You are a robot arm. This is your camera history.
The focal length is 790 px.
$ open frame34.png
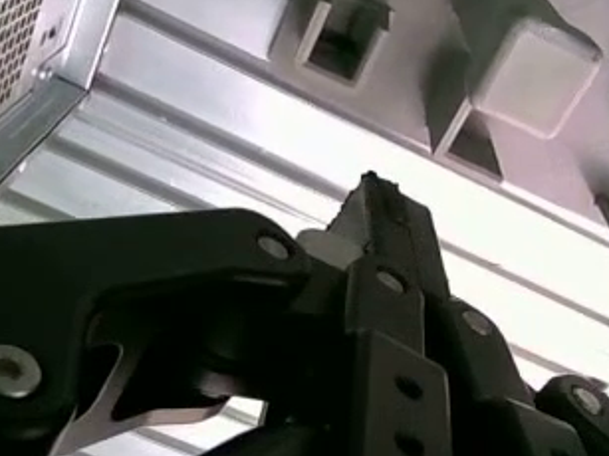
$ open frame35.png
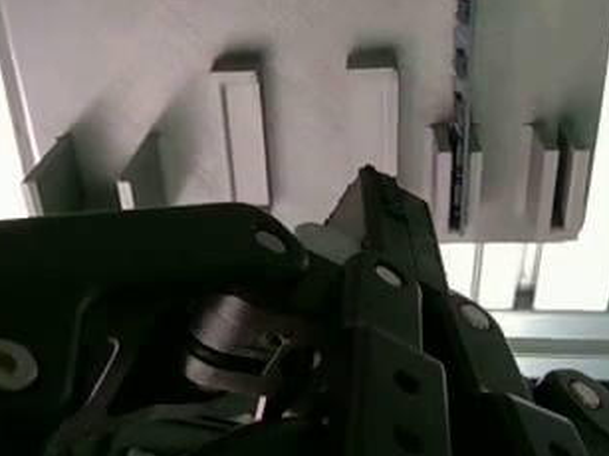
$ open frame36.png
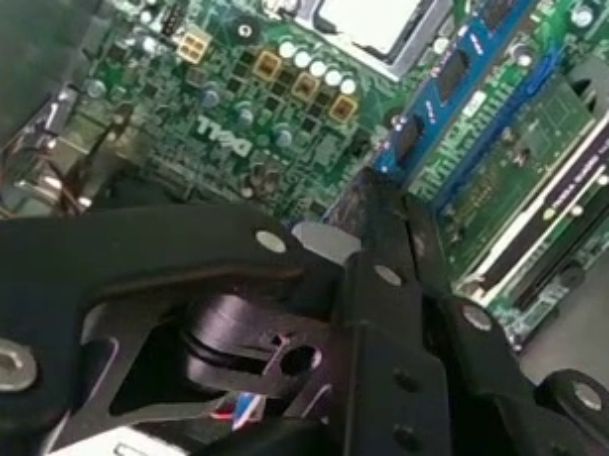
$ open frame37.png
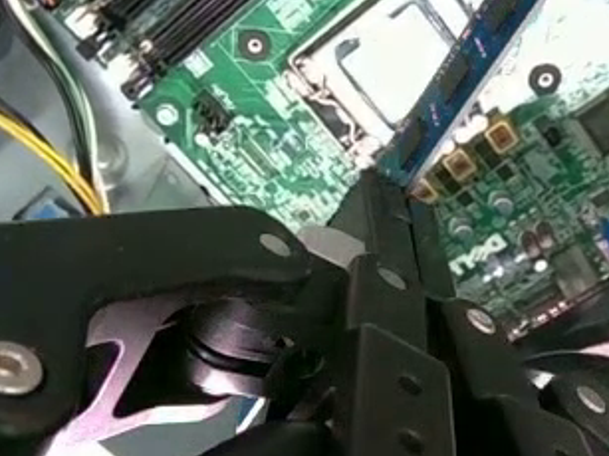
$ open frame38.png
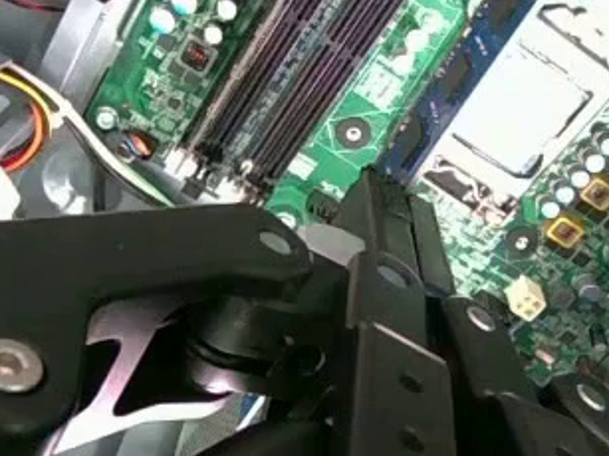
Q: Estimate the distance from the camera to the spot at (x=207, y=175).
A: ~27.1 cm
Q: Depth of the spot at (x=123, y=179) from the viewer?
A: ~28.1 cm
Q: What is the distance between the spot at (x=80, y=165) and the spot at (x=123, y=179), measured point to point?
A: ~2.6 cm
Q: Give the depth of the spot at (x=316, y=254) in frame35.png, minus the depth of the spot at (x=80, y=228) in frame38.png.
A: 2.6 cm
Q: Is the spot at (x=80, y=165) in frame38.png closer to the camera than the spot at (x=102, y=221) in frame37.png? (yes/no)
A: No
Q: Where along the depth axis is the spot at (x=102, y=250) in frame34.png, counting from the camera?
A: ~9.8 cm
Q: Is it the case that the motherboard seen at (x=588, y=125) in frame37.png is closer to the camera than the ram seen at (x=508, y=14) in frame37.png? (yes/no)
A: No
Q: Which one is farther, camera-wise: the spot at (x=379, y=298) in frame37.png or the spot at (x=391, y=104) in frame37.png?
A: The spot at (x=391, y=104) in frame37.png
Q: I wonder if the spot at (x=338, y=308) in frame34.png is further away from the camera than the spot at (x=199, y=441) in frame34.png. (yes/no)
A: No
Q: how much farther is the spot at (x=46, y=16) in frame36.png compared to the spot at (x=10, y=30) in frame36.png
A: ~3.6 cm
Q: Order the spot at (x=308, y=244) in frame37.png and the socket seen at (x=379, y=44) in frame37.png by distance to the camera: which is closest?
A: The spot at (x=308, y=244) in frame37.png
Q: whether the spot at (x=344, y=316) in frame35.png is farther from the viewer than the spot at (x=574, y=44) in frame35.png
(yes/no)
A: No
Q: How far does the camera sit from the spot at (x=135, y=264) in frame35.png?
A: ~9.6 cm
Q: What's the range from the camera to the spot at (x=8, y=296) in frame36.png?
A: ~8.1 cm
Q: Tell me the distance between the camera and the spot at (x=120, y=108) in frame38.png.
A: ~27.5 cm
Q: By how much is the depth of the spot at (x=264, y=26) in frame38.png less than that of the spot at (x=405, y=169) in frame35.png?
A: 5.0 cm
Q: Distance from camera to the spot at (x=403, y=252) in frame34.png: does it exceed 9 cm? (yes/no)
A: Yes
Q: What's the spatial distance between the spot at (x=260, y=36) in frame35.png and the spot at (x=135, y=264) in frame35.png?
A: ~19.1 cm
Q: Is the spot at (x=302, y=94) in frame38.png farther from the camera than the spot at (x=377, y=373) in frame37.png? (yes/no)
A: Yes
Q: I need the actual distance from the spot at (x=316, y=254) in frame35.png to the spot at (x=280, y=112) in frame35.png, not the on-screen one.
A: ~17.0 cm
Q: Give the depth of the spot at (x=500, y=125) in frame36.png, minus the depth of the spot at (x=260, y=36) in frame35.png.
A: 5.4 cm
